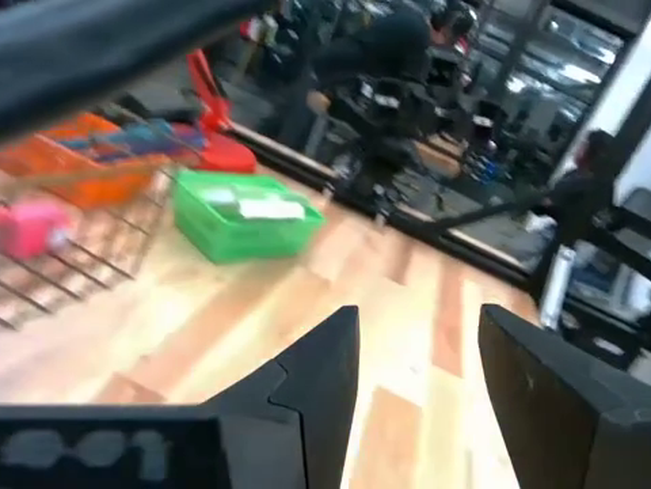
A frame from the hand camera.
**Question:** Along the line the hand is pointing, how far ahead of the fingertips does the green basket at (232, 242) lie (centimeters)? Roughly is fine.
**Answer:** 32 cm.

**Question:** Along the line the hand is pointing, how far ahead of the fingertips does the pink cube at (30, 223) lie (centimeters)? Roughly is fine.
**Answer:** 23 cm.

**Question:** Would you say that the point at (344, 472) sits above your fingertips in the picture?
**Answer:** No.

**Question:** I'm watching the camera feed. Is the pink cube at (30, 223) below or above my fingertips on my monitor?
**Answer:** Above.

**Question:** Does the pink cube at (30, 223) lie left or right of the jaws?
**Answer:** Left.

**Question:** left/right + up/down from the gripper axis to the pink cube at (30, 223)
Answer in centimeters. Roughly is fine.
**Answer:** Left 29 cm / down 4 cm.

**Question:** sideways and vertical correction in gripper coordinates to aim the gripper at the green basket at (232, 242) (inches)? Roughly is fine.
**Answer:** Left 7 in / down 4 in.

